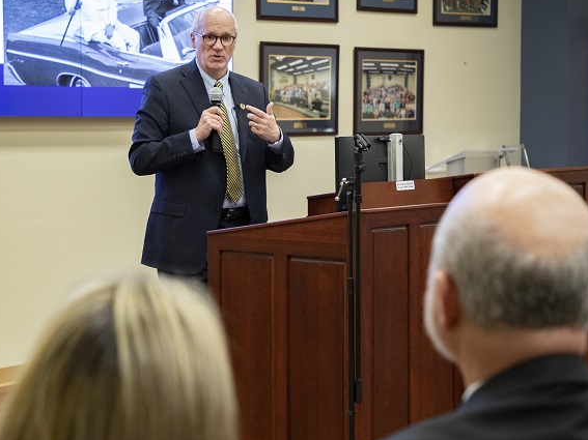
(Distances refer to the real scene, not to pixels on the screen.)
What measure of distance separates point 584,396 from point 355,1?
6.34 m

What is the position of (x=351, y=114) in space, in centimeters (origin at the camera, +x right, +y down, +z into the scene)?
(39, -73, 738)

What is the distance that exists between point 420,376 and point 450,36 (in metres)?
4.94

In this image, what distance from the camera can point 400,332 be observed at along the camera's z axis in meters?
3.40

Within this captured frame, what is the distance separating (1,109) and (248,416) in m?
2.73

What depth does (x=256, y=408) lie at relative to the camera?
3.56 meters

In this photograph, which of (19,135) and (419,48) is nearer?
(19,135)

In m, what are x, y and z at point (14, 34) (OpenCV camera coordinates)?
(-1.47, -0.98, 5.55)

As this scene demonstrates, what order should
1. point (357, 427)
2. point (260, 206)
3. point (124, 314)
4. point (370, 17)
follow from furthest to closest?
point (370, 17)
point (260, 206)
point (357, 427)
point (124, 314)

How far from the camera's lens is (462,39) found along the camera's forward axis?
8.06 metres

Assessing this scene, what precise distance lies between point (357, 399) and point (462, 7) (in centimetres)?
529

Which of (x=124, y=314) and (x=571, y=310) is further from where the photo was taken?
(x=571, y=310)

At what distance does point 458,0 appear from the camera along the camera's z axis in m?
7.98

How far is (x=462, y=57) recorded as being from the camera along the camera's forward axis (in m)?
8.06

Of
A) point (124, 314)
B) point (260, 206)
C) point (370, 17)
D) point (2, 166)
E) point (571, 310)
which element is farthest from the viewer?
point (370, 17)

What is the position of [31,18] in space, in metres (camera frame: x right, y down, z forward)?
(-1.40, -1.08, 5.62)

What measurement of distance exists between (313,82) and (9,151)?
7.40ft

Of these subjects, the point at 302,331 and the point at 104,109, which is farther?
the point at 104,109

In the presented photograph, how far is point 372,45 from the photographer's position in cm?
746

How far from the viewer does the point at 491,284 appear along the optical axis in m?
1.25

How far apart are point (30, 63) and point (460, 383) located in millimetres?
3156

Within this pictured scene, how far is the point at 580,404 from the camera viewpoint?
1.21 meters

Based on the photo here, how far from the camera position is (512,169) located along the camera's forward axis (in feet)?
4.49
